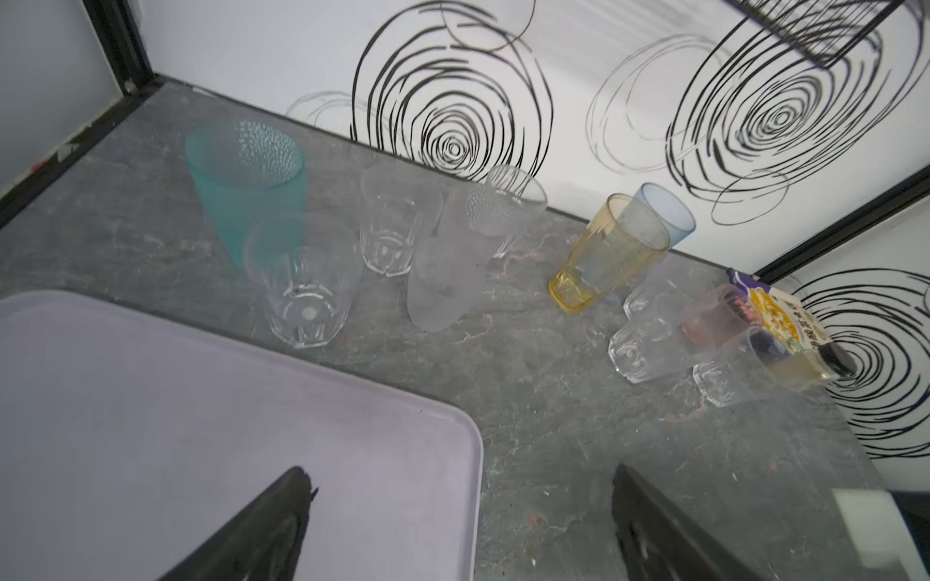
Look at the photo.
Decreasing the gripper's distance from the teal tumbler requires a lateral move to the left.
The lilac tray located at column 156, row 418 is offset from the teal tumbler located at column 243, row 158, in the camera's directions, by 0.042 meters to the left, 0.191 meters down and 0.033 meters back.
